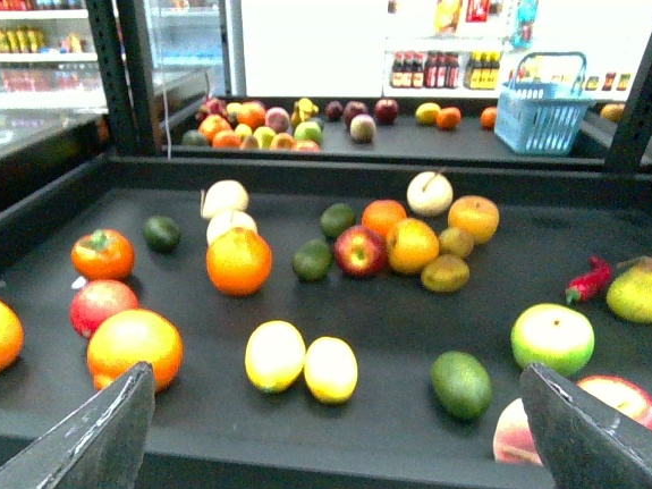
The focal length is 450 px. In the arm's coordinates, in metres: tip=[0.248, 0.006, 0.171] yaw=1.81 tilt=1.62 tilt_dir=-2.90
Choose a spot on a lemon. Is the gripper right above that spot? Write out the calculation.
Lemon: pixel (331, 368)
Spot straight below the gripper: below the image
Error right in the image: about 0.020 m
Error up in the image: about 0.303 m
Image right, in the arm's axes = (cos(yaw), sin(yaw)) = (cos(1.81), sin(1.81)) = (-0.237, 0.972)
Image up, in the arm's axes = (-sin(yaw), cos(yaw)) = (-0.972, -0.237)
Move = error right * image right + error up * image up = 0.020 * (-0.237, 0.972) + 0.303 * (-0.972, -0.237) = (-0.299, -0.052) m
New position = tip + move = (0.248, 0.006) + (-0.299, -0.052) = (-0.051, -0.046) m
Length of the move = sqrt((-0.299)^2 + (-0.052)^2) = 0.303 m
Lined up (within 0.02 m)? 0.303 >= 0.02, so no
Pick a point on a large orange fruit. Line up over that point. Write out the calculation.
Large orange fruit: pixel (134, 345)
Spot straight below the gripper: below the image
Error right in the image: about -0.181 m
Error up in the image: about 0.297 m
Image right, in the arm's axes = (cos(yaw), sin(yaw)) = (cos(1.81), sin(1.81)) = (-0.237, 0.972)
Image up, in the arm's axes = (-sin(yaw), cos(yaw)) = (-0.972, -0.237)
Move = error right * image right + error up * image up = -0.181 * (-0.237, 0.972) + 0.297 * (-0.972, -0.237) = (-0.246, -0.246) m
New position = tip + move = (0.248, 0.006) + (-0.246, -0.246) = (0.002, -0.240) m
Length of the move = sqrt((-0.246)^2 + (-0.246)^2) = 0.348 m
Lined up to begin with (within 0.02 m)? 0.348 >= 0.02, so no
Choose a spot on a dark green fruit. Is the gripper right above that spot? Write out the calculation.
Dark green fruit: pixel (462, 384)
Spot straight below the gripper: below the image
Error right in the image: about 0.152 m
Error up in the image: about 0.280 m
Image right, in the arm's axes = (cos(yaw), sin(yaw)) = (cos(1.81), sin(1.81)) = (-0.237, 0.972)
Image up, in the arm's axes = (-sin(yaw), cos(yaw)) = (-0.972, -0.237)
Move = error right * image right + error up * image up = 0.152 * (-0.237, 0.972) + 0.280 * (-0.972, -0.237) = (-0.308, 0.081) m
New position = tip + move = (0.248, 0.006) + (-0.308, 0.081) = (-0.060, 0.087) m
Length of the move = sqrt((-0.308)^2 + 0.081^2) = 0.318 m
Lined up (within 0.02 m)? 0.318 >= 0.02, so no
